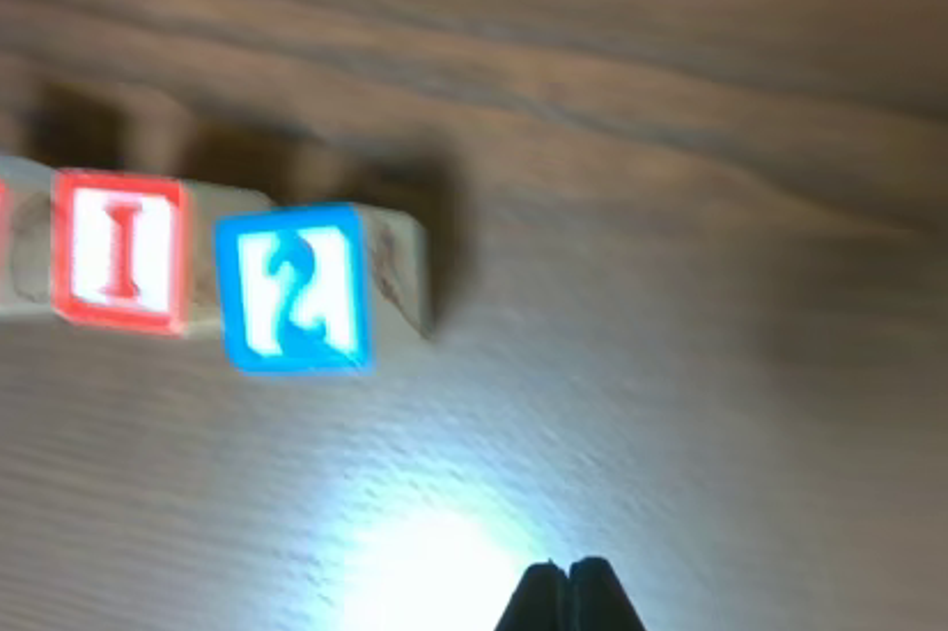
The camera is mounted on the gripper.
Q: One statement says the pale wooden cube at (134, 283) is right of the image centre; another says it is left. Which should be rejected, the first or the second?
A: The first
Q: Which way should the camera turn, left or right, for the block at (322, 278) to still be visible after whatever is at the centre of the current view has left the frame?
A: Left
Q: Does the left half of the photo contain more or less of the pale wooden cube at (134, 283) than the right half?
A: More
